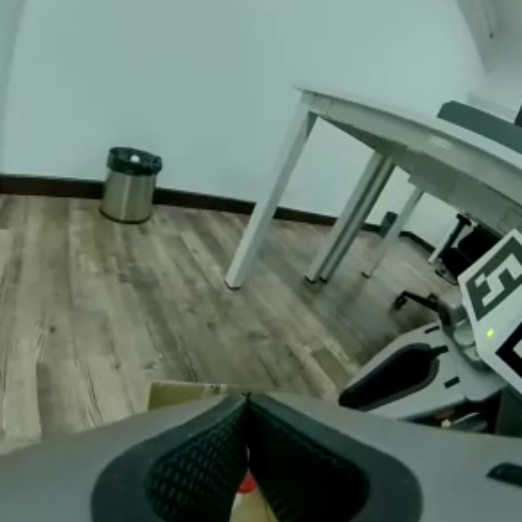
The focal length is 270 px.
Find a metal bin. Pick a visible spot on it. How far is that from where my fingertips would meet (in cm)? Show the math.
Where the fingertips would meet: pixel (258, 387), depth ≈ 11.0 cm
Metal bin: pixel (131, 185), depth ≈ 109.6 cm
Forward = object depth - fingertip depth = 109.6 - 11.0 = 98.6 cm
Right of the fingertips ≈ -47.1 cm
Down from the fingertips ≈ -38.6 cm
Distance = sqrt(forward^2 + right^2 + down^2) = sqrt(98.6^2 + (-47.1)^2 + (-38.6)^2) = 115.9 cm
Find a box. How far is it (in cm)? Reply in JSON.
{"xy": [183, 390], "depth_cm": 47.9}
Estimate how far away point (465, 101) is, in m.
2.35
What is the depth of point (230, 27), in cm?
106.3
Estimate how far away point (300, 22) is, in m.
1.17
